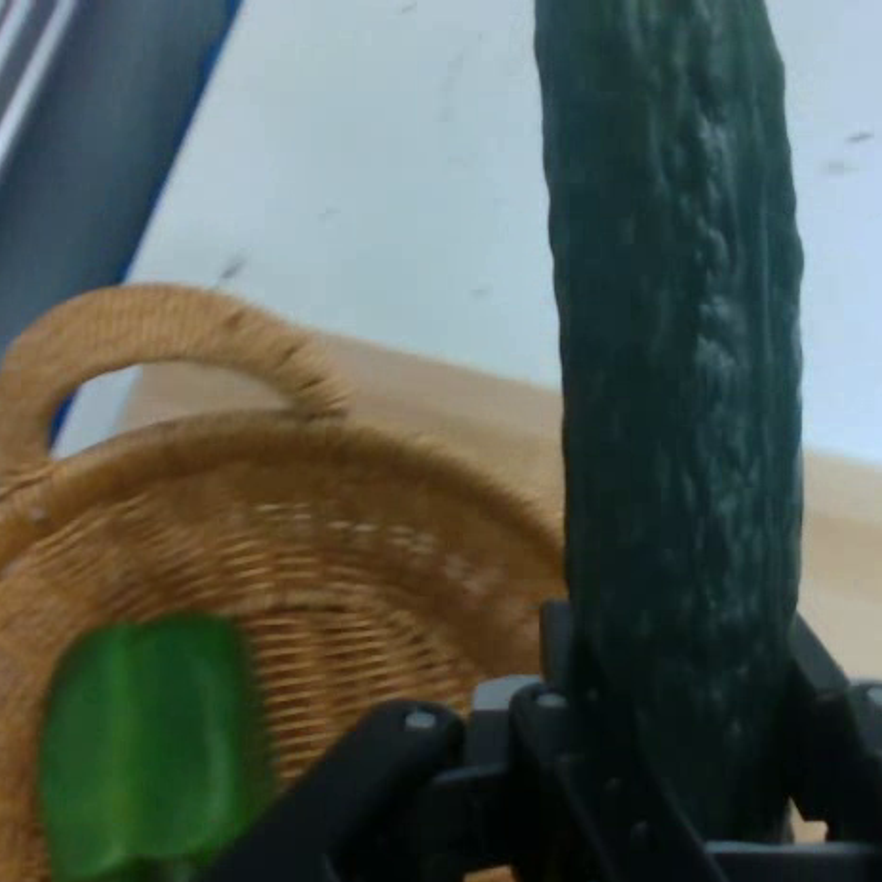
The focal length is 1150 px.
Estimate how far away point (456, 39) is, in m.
0.506
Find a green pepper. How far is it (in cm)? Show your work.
Pixel: (145, 751)
Opposite edges: (36, 778), (269, 742)
Span in the image = √((269 - 36)² + (778 - 742)²) = 236 px
Real span ≈ 6.8 cm
Depth = focal length · real span / span in the image = 1150 · 6.8 / 236 = 33.1 cm
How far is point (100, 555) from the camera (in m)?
0.374
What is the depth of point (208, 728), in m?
0.340
